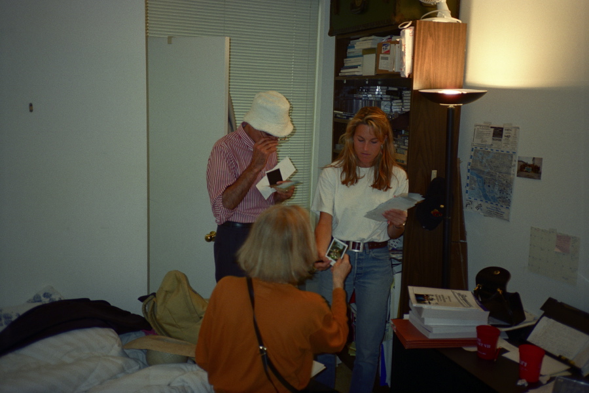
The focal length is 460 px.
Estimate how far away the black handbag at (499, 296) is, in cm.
212.9
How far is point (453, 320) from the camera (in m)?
1.998
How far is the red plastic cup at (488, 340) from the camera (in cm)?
185.0
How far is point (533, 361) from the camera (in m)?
1.686
